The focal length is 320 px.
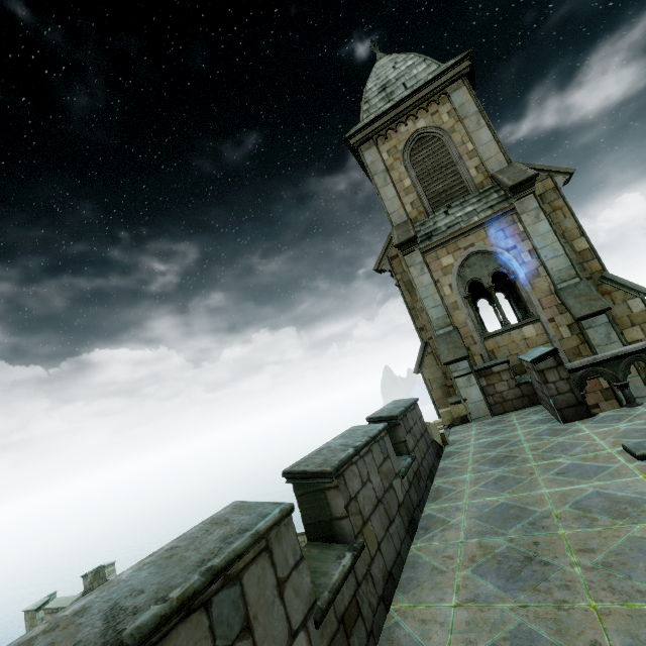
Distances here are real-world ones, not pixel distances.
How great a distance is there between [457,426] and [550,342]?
4.16 meters

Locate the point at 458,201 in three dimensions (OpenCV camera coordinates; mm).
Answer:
(5467, -4898, 13008)

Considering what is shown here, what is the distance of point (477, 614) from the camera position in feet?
10.2

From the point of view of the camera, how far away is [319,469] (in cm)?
367

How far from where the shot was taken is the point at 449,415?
11680mm

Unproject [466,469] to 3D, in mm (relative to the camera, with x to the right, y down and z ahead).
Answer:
(3082, 3147, 6922)

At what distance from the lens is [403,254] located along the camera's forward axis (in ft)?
42.2

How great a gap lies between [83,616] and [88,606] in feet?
0.30

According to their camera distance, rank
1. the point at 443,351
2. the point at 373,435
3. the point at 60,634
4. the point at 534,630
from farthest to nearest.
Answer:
the point at 443,351 → the point at 373,435 → the point at 534,630 → the point at 60,634

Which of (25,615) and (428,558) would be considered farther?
(25,615)

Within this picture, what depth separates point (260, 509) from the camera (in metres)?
2.79

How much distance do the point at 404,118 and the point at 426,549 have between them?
1565 cm

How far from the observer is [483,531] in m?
4.43

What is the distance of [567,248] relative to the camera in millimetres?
11094

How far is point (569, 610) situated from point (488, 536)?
1.51 meters

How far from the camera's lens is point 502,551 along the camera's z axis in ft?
12.7

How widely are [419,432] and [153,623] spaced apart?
6699mm

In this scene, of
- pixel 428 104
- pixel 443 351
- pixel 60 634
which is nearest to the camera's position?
pixel 60 634

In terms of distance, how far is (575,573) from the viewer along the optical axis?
3.17 m

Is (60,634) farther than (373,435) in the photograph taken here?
No

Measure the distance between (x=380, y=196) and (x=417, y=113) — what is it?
375 centimetres

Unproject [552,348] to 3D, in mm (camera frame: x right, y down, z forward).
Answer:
(5579, 625, 7848)

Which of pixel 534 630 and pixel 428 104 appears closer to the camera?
pixel 534 630
